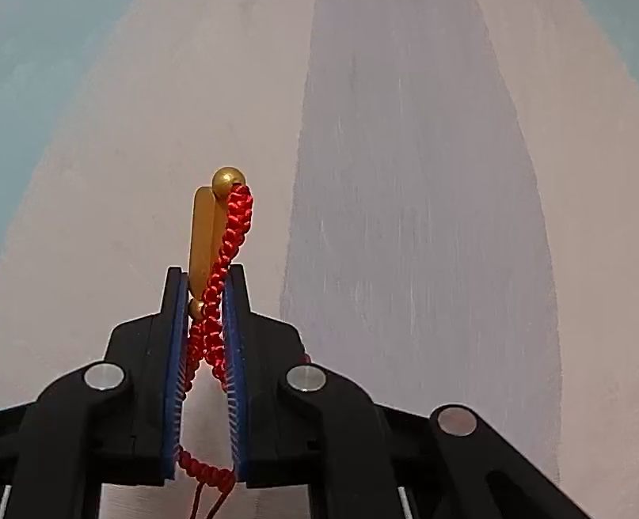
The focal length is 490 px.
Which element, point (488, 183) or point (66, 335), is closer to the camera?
point (66, 335)

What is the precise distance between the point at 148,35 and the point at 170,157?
4.69 inches

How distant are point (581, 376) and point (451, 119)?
0.18 m

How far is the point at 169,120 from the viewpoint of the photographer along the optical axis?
27.3 centimetres

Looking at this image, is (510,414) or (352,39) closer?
(510,414)

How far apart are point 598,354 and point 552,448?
0.191ft

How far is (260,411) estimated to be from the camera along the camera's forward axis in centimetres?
7.5

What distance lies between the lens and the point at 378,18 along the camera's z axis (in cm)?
34.1

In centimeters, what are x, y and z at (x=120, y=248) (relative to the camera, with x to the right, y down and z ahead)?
(-10.0, -0.4, 23.4)

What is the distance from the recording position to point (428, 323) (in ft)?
0.78

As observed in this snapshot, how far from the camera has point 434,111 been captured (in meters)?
0.30

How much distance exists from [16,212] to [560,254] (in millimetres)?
311

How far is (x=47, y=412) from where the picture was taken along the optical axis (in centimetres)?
6.3

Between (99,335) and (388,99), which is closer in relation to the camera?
(99,335)

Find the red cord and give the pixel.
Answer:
(219, 281)

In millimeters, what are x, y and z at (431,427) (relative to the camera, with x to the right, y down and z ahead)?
(18, 27, 73)

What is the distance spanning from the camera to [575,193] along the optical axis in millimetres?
283

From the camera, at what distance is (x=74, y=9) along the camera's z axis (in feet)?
1.04
